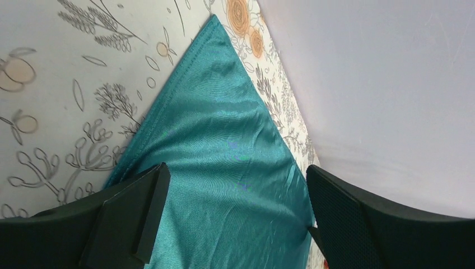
What is the remaining forward travel for the fingers to reach the cloth at (238,215)? 13 millimetres ahead.
